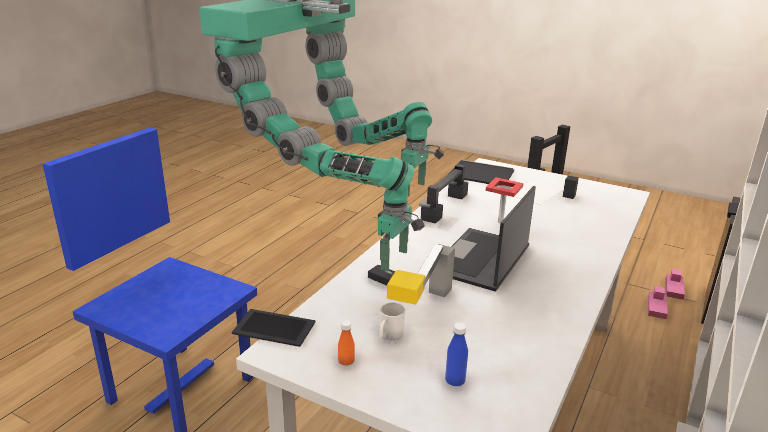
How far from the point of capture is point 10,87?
567.0cm

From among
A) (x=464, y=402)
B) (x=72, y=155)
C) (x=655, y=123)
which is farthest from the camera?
(x=655, y=123)

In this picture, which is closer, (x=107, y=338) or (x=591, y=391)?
(x=591, y=391)

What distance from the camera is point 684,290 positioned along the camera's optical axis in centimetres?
347.8

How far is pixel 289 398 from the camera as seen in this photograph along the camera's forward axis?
187.5 centimetres

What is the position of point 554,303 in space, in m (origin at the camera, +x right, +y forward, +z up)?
(0.561, 2.063, -0.288)

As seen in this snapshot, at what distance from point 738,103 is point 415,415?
153.32 inches

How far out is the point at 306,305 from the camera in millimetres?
2021

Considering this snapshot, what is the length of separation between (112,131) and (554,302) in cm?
497.3

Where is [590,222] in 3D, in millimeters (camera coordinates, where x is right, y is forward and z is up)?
(862, 2616, -27)

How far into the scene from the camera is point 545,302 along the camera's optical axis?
2067 millimetres

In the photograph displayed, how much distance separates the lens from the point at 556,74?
4.907m

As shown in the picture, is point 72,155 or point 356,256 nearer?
point 72,155

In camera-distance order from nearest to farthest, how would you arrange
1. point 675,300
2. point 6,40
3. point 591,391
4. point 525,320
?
point 525,320
point 591,391
point 675,300
point 6,40

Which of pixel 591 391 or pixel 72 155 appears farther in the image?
pixel 591 391

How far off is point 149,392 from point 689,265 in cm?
310.1

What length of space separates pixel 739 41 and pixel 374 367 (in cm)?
382.4

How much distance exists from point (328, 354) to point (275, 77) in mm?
4886

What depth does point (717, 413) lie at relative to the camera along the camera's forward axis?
1.916 meters

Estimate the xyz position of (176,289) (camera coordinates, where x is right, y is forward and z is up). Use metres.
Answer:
(-0.854, 2.581, -0.303)

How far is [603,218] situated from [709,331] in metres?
0.901

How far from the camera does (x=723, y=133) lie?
449.2 cm

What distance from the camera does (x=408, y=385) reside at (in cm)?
168.9
